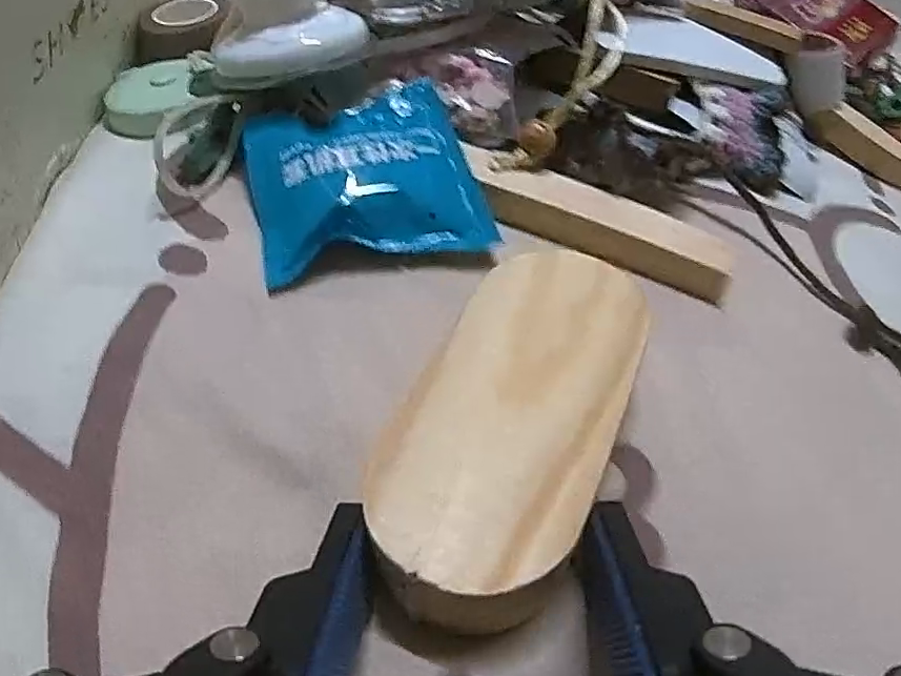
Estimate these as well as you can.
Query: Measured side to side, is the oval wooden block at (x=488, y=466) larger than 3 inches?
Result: no
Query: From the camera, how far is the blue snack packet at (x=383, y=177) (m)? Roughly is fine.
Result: 0.17
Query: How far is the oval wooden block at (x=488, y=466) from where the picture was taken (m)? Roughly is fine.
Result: 0.11
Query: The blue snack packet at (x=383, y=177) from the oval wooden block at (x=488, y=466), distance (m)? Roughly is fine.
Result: 0.09
